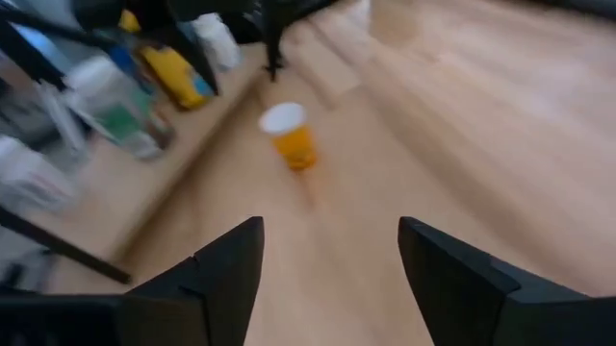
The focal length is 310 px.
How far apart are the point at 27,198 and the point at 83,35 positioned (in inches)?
13.23

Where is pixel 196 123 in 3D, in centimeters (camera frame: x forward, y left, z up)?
(41.9, 14.7, 6.9)

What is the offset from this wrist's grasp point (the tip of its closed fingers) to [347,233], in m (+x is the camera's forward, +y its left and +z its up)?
(0.176, -0.028, -0.035)

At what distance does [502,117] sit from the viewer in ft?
1.02

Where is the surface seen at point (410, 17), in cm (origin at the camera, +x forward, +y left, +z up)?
(50.8, -17.1, 25.7)

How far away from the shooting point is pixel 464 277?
7.1 centimetres

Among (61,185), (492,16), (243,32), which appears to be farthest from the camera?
(243,32)

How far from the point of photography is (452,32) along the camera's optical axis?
1.445 feet

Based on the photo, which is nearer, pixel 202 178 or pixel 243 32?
pixel 202 178

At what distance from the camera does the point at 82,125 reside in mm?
607

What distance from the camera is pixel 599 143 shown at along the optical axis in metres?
0.26

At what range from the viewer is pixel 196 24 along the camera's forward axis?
1.480 ft

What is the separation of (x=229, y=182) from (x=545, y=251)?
0.32 metres

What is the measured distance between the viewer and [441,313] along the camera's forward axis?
8.1 centimetres

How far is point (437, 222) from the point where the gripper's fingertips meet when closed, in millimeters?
185

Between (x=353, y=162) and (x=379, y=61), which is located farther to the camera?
(x=379, y=61)

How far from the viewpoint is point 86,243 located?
1.071 feet

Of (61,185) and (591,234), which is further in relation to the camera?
(61,185)

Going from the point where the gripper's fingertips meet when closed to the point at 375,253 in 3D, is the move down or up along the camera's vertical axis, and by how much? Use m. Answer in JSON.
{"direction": "down", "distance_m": 0.048}

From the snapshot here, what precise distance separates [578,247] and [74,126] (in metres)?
0.73

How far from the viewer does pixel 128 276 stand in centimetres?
33.4

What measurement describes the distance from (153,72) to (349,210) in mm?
307

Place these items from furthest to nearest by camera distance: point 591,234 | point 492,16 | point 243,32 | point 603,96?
point 243,32 → point 492,16 → point 603,96 → point 591,234

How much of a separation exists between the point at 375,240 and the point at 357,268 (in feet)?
0.10

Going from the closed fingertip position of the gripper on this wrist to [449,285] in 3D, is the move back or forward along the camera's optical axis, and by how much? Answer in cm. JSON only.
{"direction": "back", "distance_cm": 3.2}

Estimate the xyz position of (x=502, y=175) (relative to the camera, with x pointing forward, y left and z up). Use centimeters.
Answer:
(27.2, -17.2, 0.0)

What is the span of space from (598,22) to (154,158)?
21.66 inches
